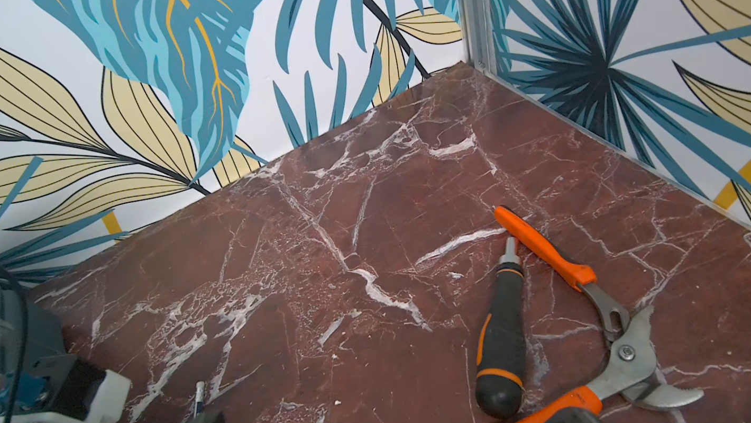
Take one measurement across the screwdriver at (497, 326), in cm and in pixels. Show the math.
Actual span ≈ 3.0 cm
Edges: (482, 326), (522, 328)
Apparent span = √((522 − 482)² + (328 − 326)²) = 40 px
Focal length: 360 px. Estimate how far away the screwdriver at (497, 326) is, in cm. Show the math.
Distance = focal length × actual span / apparent span = 360 × 3.0 / 40 = 27.0 cm
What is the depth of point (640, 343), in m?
0.259
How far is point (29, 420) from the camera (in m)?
0.206
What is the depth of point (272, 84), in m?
0.565
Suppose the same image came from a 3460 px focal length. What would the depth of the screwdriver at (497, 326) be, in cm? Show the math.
Distance = focal length × actual span / apparent span = 3460 × 3.0 / 40 = 259.5 cm
